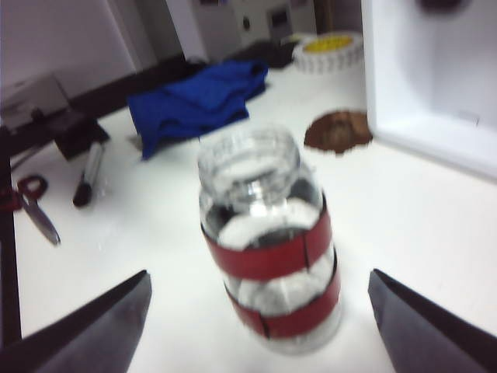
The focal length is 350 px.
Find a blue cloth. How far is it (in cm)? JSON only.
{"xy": [190, 108], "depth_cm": 50.1}
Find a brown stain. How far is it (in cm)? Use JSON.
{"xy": [337, 131], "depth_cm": 39.5}
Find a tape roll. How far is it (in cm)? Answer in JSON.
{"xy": [331, 52], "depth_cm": 54.2}
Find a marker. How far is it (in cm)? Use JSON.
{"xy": [81, 198], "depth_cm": 40.3}
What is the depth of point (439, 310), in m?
0.079
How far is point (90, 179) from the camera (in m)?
0.435
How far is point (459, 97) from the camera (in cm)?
31.2
